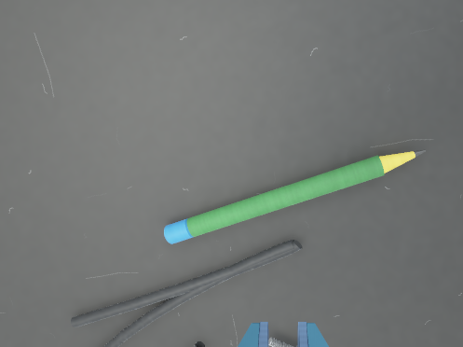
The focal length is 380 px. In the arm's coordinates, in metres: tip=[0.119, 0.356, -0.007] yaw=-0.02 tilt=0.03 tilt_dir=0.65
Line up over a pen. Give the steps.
Pen: at (286, 196)
Spot straight below the gripper: (278, 209)
Offset right in the picture ≈ 0.004 m
Offset up in the picture ≈ 0.009 m
Picture right, in the arm's axes = (cos(yaw), sin(yaw)) = (cos(-0.02), sin(-0.02)) = (1.000, -0.020)
Picture up, in the arm's axes = (-sin(yaw), cos(yaw)) = (0.020, 1.000)
Move = offset right × picture right + offset up × picture up = 0.004 × (1.000, -0.020) + 0.009 × (0.020, 1.000) = (0.004, 0.009) m
Goal = tip + move = (0.119, 0.356) + (0.004, 0.009) = (0.123, 0.365) m
Distance to move = √(0.004² + 0.009²) = 0.010 m
Lined up before the move (within 0.02 m)? 0.010 < 0.02, so yes
